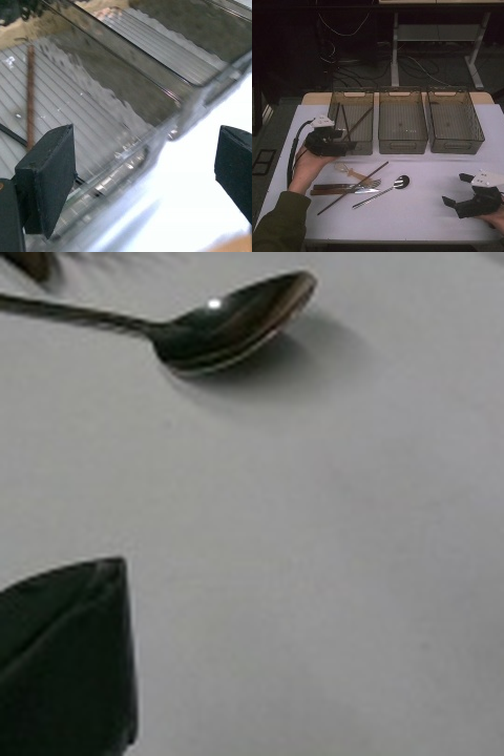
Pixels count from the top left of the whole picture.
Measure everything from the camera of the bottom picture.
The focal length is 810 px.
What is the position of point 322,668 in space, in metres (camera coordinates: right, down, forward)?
(0.013, 0.030, 0.149)

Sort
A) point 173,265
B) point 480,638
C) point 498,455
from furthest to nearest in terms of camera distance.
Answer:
point 173,265
point 498,455
point 480,638

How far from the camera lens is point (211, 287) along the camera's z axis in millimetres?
243

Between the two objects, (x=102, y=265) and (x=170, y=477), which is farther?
(x=102, y=265)

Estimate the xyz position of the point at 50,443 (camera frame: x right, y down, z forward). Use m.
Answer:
(-0.046, -0.014, 0.208)

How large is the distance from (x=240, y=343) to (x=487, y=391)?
6.1cm

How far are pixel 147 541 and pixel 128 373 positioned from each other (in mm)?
60

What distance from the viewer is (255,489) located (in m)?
0.184

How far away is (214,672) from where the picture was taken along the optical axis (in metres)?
0.154

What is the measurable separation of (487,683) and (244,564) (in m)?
0.056

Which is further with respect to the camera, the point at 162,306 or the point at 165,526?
the point at 162,306

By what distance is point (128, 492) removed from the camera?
0.191m

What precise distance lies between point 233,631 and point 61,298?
135 mm

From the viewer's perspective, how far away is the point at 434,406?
0.627ft

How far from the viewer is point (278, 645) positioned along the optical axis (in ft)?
0.508

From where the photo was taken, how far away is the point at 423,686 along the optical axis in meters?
0.142

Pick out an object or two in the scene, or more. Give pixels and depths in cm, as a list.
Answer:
- spoon [196, 321]: 21.8 cm

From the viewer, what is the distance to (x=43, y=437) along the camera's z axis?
0.691ft
